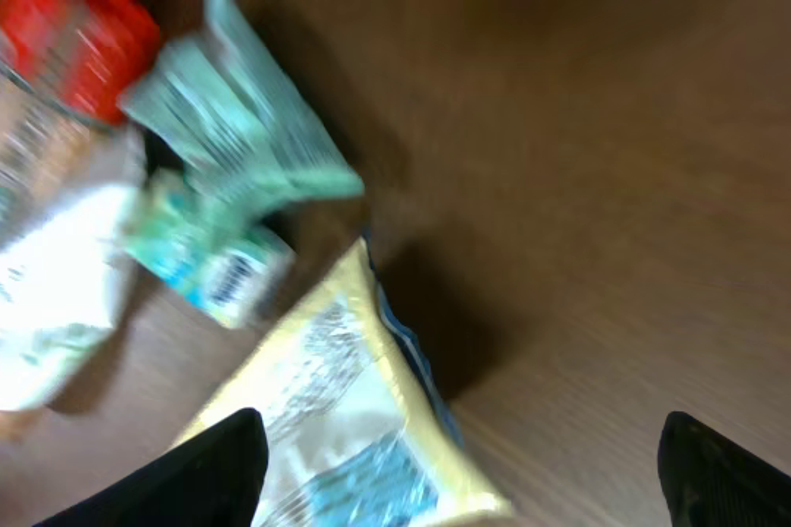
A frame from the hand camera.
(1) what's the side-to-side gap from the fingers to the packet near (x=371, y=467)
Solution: left 0.037 m
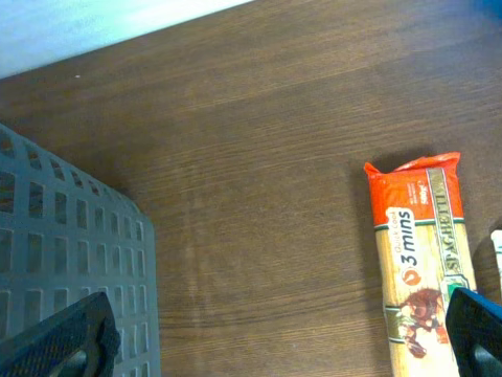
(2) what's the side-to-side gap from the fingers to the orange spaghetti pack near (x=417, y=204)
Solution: right 0.130 m
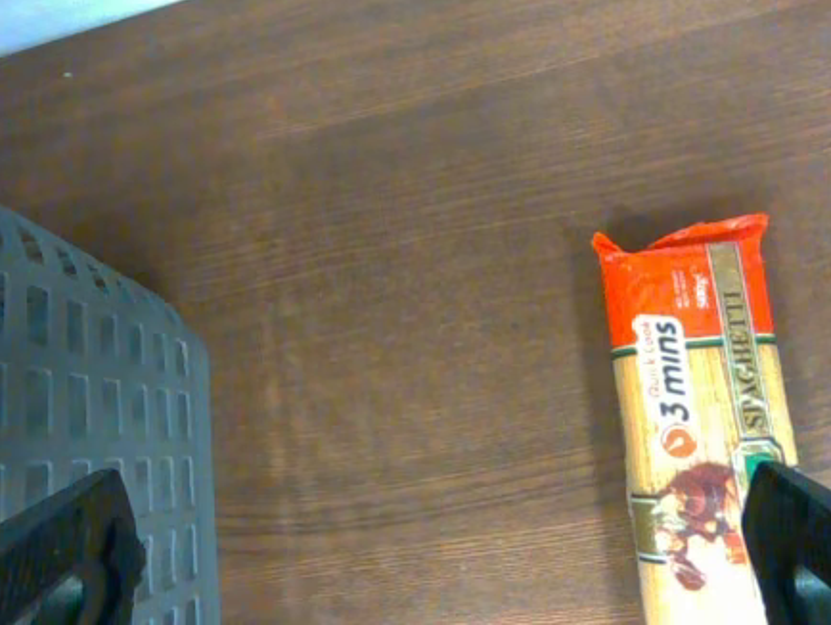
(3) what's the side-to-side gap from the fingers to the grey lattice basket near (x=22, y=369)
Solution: left 0.157 m
